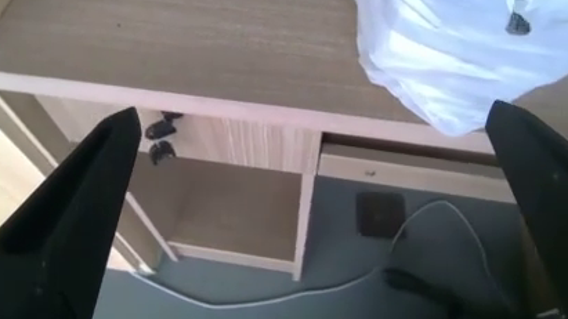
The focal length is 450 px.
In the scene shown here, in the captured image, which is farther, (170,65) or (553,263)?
(170,65)

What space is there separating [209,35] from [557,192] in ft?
1.118

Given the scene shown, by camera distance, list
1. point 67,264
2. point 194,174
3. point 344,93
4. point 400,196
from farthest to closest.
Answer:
1. point 400,196
2. point 194,174
3. point 344,93
4. point 67,264

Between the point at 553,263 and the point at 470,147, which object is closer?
the point at 553,263

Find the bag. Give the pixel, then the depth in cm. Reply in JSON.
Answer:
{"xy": [477, 7], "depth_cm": 27.0}

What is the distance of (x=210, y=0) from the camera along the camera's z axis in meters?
0.417

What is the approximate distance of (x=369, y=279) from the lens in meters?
0.970

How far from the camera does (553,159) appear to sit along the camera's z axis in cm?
10.1

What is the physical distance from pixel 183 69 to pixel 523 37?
25.0 cm

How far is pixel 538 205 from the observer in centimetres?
10.7

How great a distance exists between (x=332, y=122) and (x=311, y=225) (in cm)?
68.0

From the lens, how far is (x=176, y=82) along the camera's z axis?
370 mm

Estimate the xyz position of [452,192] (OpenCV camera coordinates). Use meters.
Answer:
(0.176, 0.035, 0.487)

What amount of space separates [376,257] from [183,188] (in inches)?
17.07

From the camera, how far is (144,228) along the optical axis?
0.853 m

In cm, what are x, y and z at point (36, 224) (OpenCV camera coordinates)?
(-4.8, 1.3, 8.7)

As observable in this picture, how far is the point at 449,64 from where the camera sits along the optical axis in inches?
12.48

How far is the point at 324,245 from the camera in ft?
3.290
